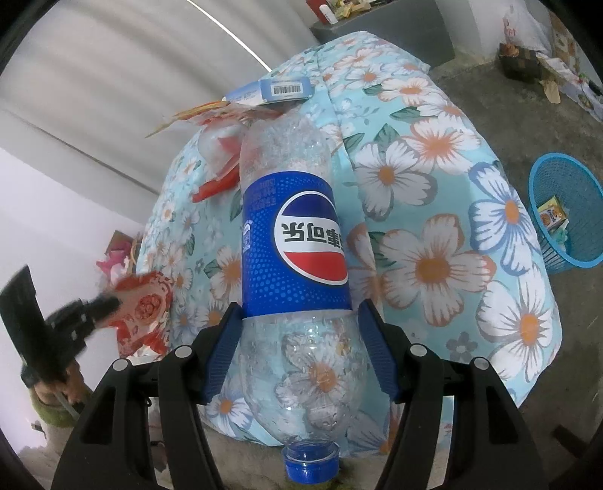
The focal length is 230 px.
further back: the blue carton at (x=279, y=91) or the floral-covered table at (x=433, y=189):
the blue carton
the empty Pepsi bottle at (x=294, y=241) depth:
11.6 centimetres
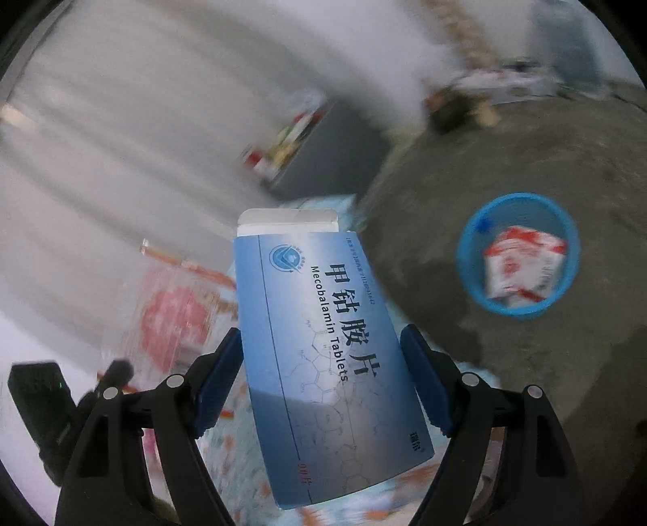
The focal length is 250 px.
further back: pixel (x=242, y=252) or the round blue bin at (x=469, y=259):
the round blue bin at (x=469, y=259)
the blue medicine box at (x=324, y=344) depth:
10.1 centimetres
